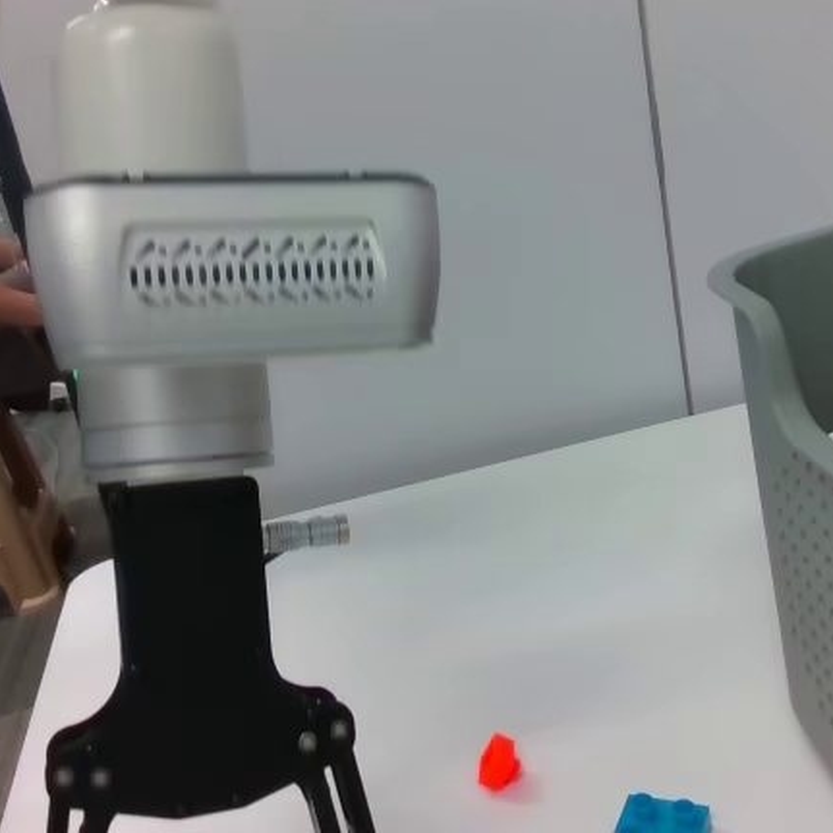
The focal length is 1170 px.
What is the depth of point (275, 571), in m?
0.700
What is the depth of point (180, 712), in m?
0.358
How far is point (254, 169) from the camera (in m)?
0.731
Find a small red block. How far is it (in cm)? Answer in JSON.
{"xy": [499, 764], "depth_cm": 47.9}
